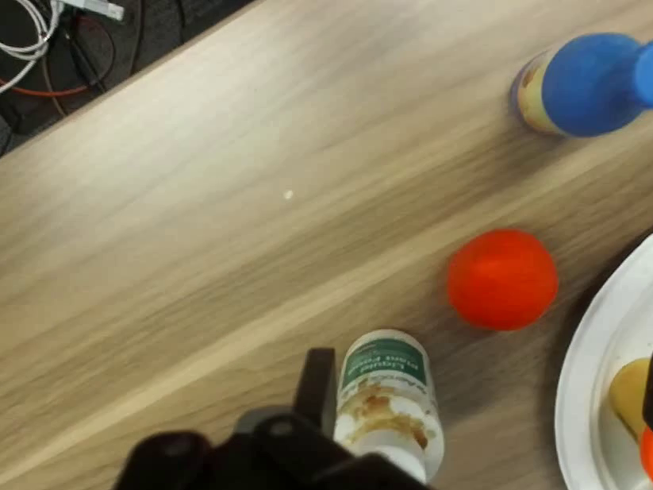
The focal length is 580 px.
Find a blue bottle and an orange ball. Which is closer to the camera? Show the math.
Blue bottle: at (592, 82), depth ≈ 17.0 cm
Orange ball: at (503, 279), depth ≈ 22.4 cm
Comparison: 17.0 < 22.4
Closer to the camera: blue bottle
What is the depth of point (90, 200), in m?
0.262
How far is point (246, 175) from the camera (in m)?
0.258
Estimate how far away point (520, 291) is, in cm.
22.6
